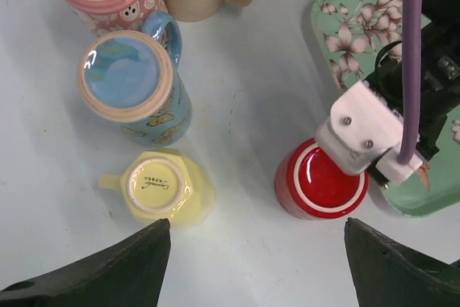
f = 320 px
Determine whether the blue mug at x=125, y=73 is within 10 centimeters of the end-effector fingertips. No.
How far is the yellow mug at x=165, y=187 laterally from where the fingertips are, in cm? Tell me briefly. Approximately 7.9 centimeters to the left.
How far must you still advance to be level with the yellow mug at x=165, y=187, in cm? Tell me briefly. The yellow mug at x=165, y=187: 9.1 centimeters.
